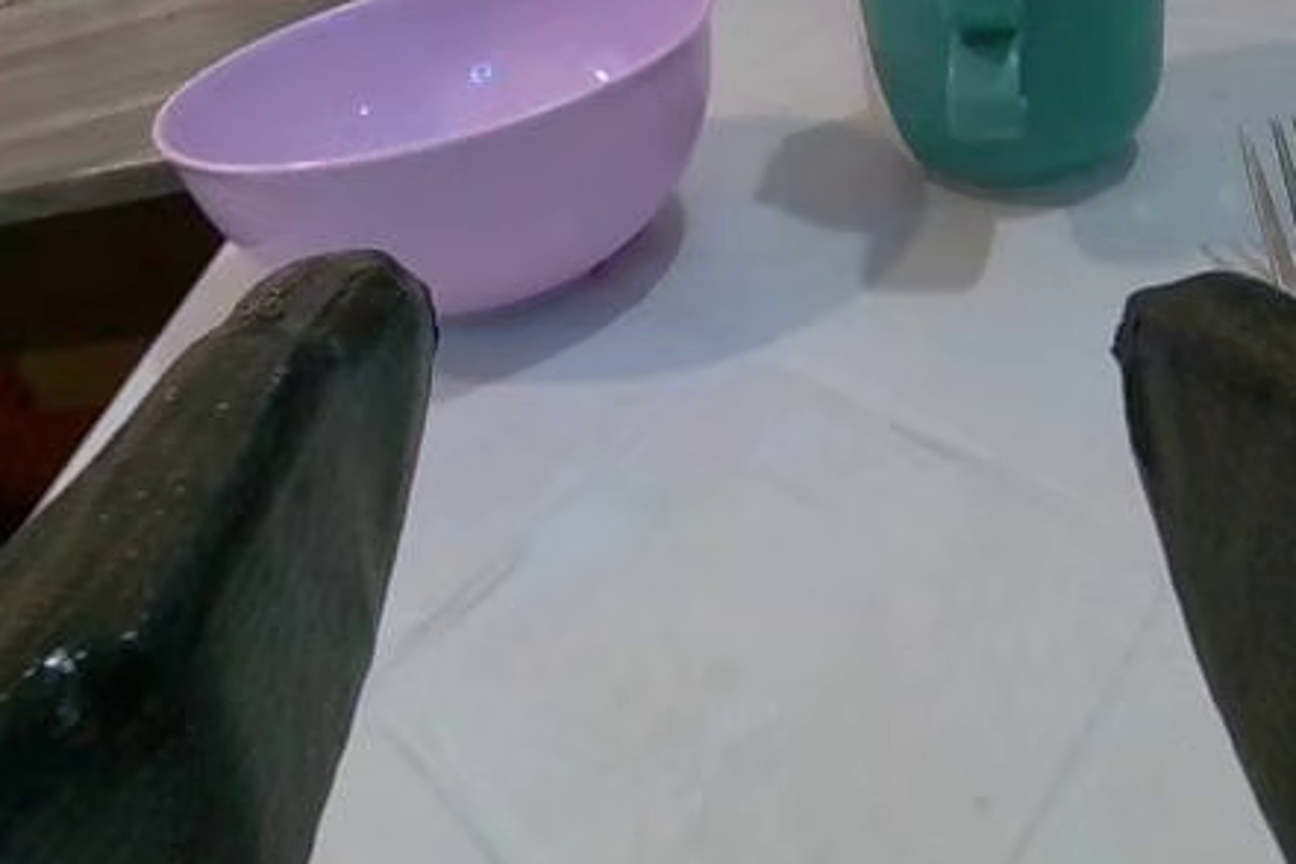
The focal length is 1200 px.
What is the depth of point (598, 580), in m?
0.222
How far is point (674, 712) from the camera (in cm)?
19.2
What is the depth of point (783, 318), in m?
0.287
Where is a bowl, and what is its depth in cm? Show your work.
Position in the image: (521, 163)
Edge pixels: (198, 202), (706, 91)
Apparent size = sqrt((706 - 198)**2 + (202 - 91)**2) = 520 px
Physical size ~ 11.9 cm
Depth = focal length * physical size / apparent size = 1200 * 11.9 / 520 = 27.5 cm
